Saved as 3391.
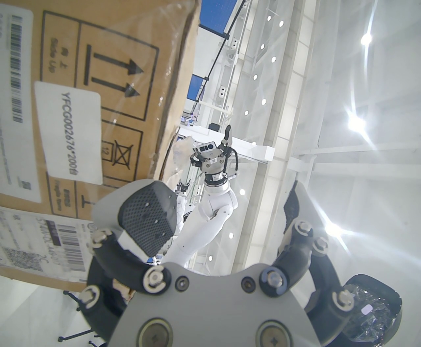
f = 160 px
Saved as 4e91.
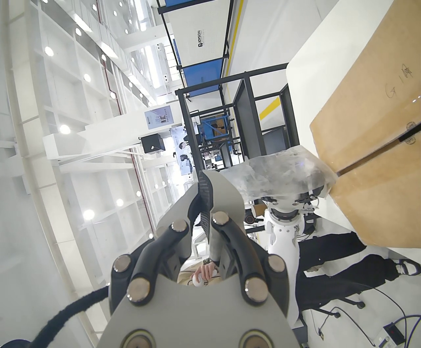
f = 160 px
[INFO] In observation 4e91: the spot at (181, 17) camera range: 2.22 m
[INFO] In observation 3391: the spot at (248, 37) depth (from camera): 5.83 m
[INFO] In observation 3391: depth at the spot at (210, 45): 2.70 m
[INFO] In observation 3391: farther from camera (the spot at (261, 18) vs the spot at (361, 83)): The spot at (261, 18)
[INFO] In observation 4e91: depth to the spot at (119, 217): 3.84 m
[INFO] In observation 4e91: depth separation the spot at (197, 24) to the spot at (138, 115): 1.01 m
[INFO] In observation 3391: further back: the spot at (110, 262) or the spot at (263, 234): The spot at (263, 234)
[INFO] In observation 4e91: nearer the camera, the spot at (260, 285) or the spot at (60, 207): The spot at (260, 285)
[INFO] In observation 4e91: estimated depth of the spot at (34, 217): 2.28 m
